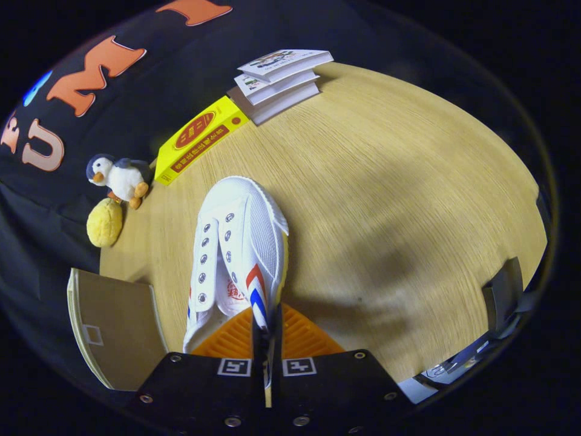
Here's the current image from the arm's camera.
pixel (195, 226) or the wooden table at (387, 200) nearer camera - the wooden table at (387, 200)
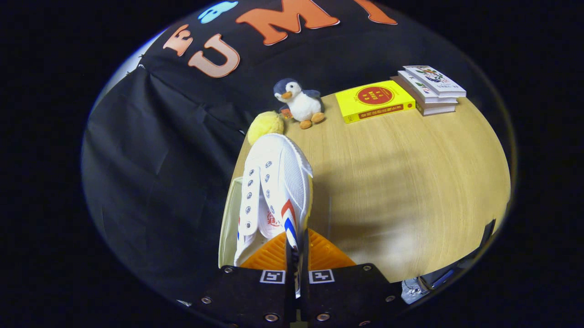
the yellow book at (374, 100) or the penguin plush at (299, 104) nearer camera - the yellow book
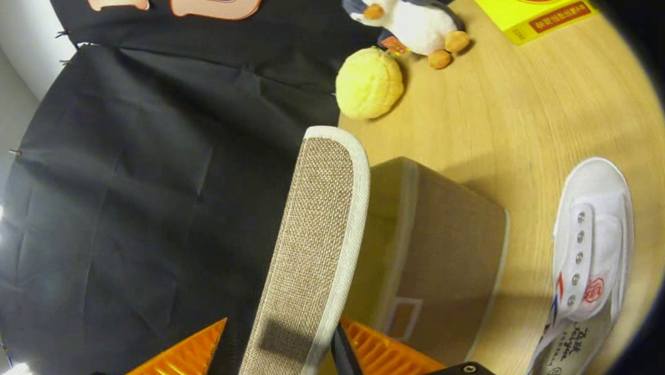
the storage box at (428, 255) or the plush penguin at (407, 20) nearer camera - the storage box
